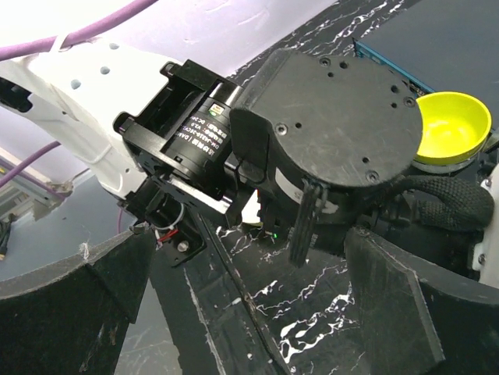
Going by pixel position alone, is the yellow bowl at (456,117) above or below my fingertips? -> In the image, the yellow bowl at (456,117) is above the fingertips.
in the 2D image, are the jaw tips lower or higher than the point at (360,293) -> In the 2D image, the jaw tips appear higher than the point at (360,293).
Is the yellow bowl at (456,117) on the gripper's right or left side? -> From what I can see, right.
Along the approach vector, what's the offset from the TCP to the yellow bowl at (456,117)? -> Looks like 29.1 centimeters.
